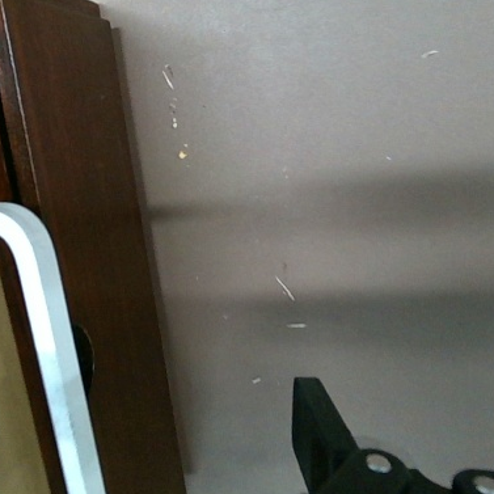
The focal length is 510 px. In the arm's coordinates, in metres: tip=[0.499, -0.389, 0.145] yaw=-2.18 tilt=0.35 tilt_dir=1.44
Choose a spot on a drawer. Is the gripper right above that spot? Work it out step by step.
Drawer: at (75, 257)
Going straight down, the gripper lands at: (238, 238)
Gap right in the picture ≈ -0.057 m
Gap up in the picture ≈ 0.017 m, after correcting for the viewing angle (in raw pixels, the point is below the landing spot)
Picture right, in the arm's axes = (cos(yaw), sin(yaw)) = (cos(-2.18), sin(-2.18)) = (-0.572, -0.820)
Picture up, in the arm's axes = (-sin(yaw), cos(yaw)) = (0.820, -0.572)
Move = gap right · picture right + gap up · picture up = -0.057 · (-0.572, -0.820) + 0.017 · (0.820, -0.572) = (0.047, 0.037) m
Target = tip + move = (0.499, -0.389) + (0.047, 0.037) = (0.546, -0.352) m
Length of the move = √(0.047² + 0.037²) = 0.060 m
Lined up (within 0.02 m)? 0.060 ≥ 0.02, so no
